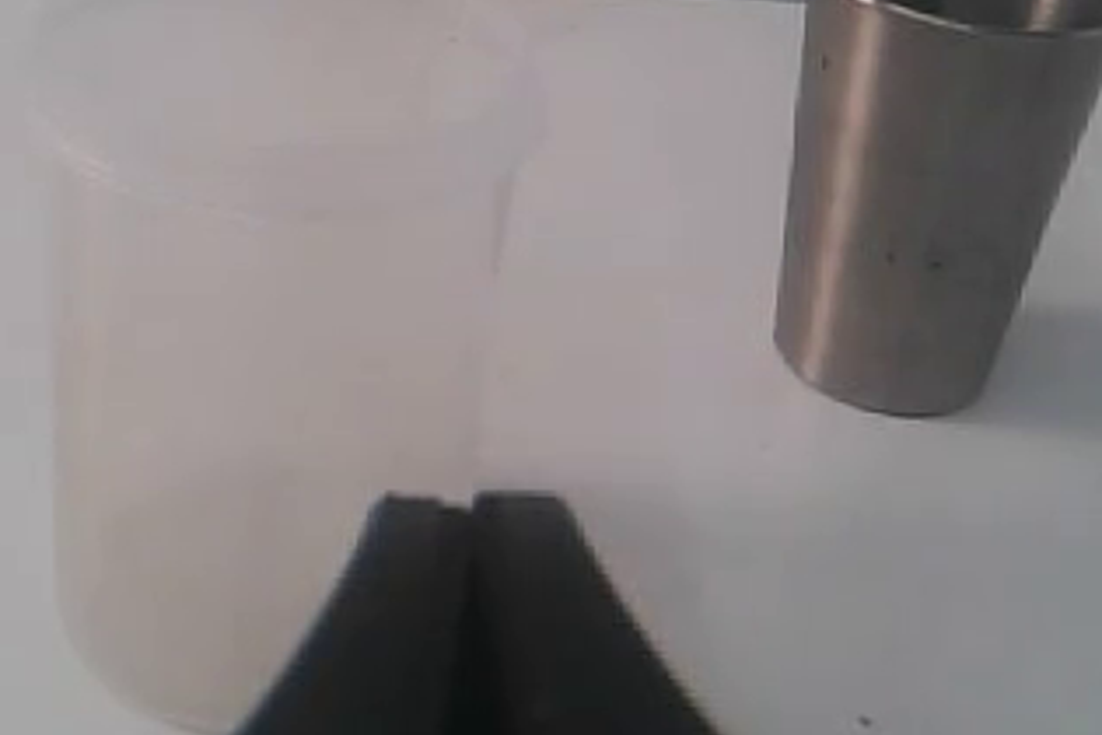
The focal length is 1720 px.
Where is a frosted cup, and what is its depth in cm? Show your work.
Position in the image: (292, 131)
Edges: (57, 345), (484, 326)
Size in pixels = sqrt((484 - 57)**2 + (345 - 326)**2) = 427 px
Physical size ~ 8.0 cm
Distance from the camera = focal length * physical size / size in pixels = 1720 * 8.0 / 427 = 32.2 cm
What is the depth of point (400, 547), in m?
0.106
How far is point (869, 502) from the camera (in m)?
0.437
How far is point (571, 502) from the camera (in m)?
0.429
